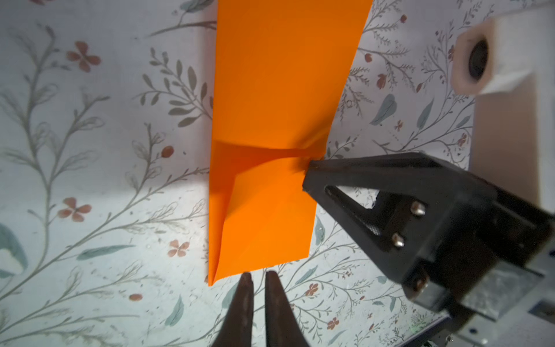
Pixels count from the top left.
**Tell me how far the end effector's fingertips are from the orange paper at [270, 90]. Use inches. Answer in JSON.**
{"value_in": 4.3}

